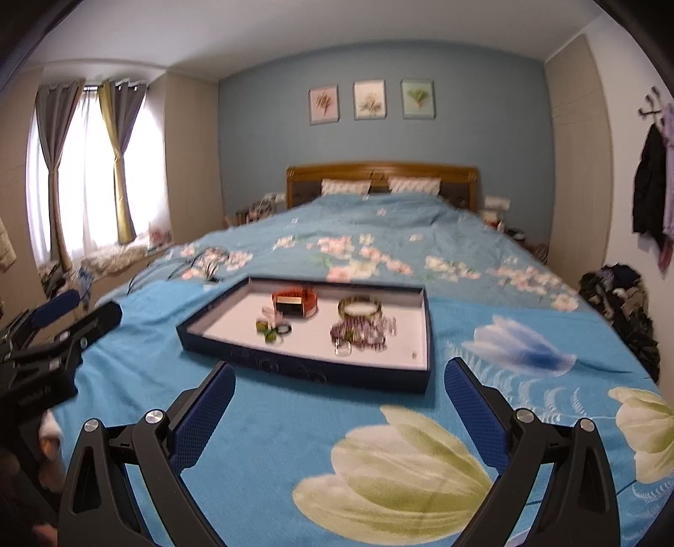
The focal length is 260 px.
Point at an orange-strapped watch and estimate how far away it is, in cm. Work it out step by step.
Location: (298, 301)
Edge pixels: (273, 302), (317, 302)
Size in the image = 317 - 273 = 44 px
Physical size: about 6.2 cm
Depth = focal length * physical size / size in the image = 260 * 6.2 / 44 = 36.6 cm
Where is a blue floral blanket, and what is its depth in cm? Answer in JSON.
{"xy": [300, 462], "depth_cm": 16.1}
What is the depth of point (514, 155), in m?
1.717
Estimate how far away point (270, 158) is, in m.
2.418
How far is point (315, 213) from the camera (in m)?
1.748
